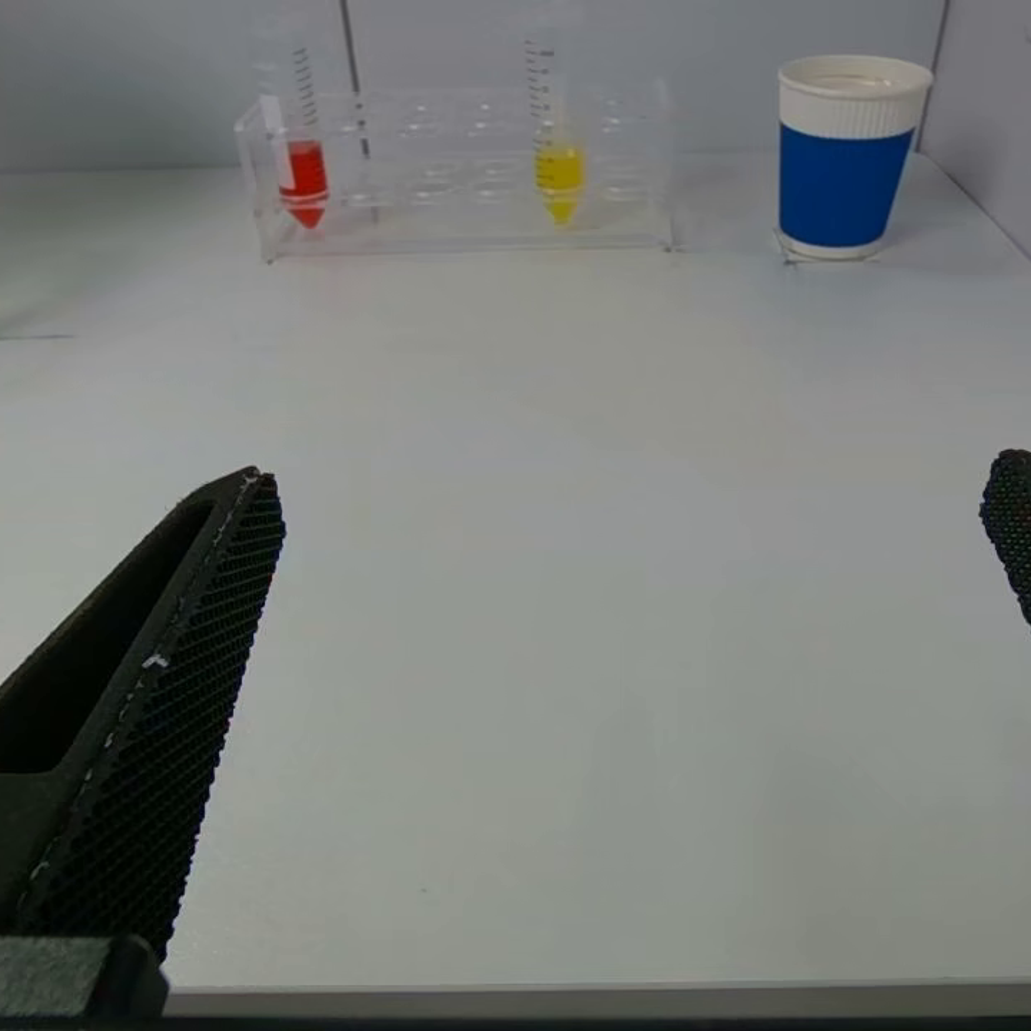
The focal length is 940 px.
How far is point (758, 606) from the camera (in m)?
0.301
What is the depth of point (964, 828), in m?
0.235
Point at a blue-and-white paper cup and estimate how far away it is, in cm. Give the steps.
Position in the image: (849, 98)
Edges: (781, 158), (905, 158)
Size in the image = 905 − 781 = 124 px
Physical size ≈ 6.2 cm
Distance from the camera = focal length × physical size ÷ size in the image = 940 × 6.2 ÷ 124 = 47.0 cm
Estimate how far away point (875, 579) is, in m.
0.309
